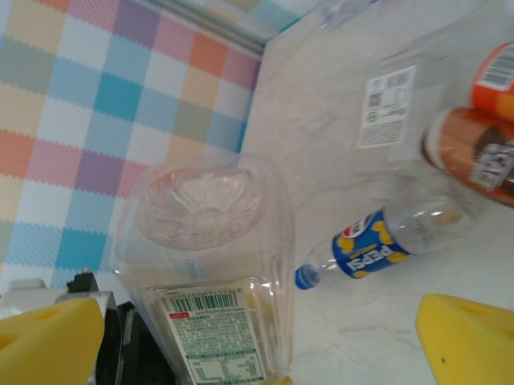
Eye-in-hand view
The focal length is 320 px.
If the image were rotated by two quarter turns, would the blue-labelled bottle seen at column 432, row 214 sit on the left or right?
Left.
If an object at the centre and the blue-labelled bottle seen at column 432, row 214 were listed from right to left, would the blue-labelled bottle seen at column 432, row 214 be listed after or before the centre object?
Before.
